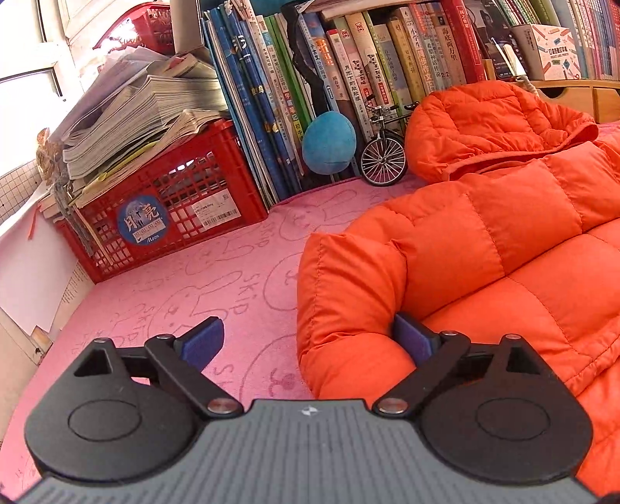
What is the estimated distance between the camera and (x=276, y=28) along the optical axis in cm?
29.0

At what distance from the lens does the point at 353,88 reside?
0.336 meters

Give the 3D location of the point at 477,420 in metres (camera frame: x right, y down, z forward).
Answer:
(0.037, 0.037, 0.047)

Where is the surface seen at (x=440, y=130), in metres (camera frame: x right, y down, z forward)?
(0.137, -0.126, 0.262)

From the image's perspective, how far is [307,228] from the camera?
0.307 meters

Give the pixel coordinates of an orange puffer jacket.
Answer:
(484, 248)

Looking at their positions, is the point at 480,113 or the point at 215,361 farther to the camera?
the point at 480,113

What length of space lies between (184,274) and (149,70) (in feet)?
0.844

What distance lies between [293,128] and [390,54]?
0.188m

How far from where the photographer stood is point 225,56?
287 mm

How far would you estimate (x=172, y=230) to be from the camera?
39.0 centimetres

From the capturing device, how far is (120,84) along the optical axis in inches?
10.04

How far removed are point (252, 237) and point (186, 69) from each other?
9.28 inches

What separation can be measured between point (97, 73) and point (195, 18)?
0.152m

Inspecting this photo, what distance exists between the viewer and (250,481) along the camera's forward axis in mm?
37

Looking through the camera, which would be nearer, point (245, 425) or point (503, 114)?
point (245, 425)

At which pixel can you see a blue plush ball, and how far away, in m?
(329, 142), 0.317 m

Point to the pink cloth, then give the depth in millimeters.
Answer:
(217, 271), 297 millimeters

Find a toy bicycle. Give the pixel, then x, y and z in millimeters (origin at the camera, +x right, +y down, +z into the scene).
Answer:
[384, 151], at (93, -124, 337)

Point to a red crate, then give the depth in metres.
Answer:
[163, 217], 0.379 metres

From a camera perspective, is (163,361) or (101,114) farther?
(101,114)

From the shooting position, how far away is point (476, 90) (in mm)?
271
